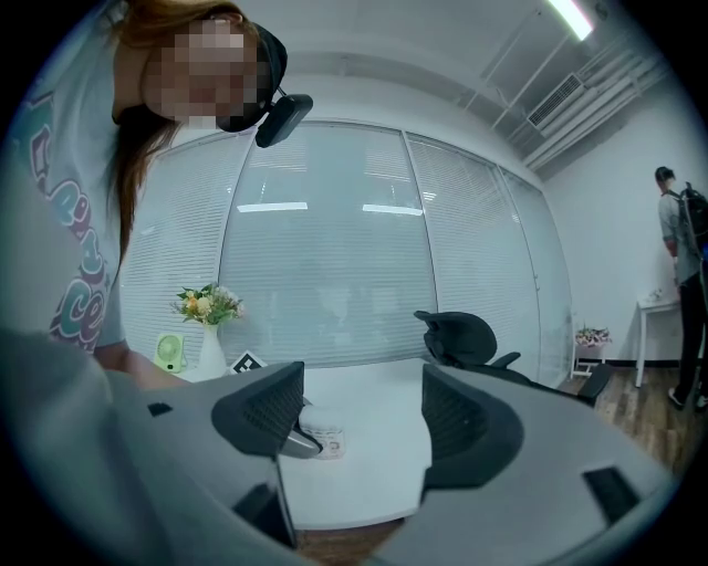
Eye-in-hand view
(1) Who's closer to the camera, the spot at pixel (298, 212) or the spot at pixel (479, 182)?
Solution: The spot at pixel (298, 212).
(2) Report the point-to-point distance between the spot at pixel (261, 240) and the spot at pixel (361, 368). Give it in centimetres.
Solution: About 75.5 cm.
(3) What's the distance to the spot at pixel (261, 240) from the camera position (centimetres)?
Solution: About 74.3 cm.
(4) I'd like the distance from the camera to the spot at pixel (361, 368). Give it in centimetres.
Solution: About 65.9 cm.
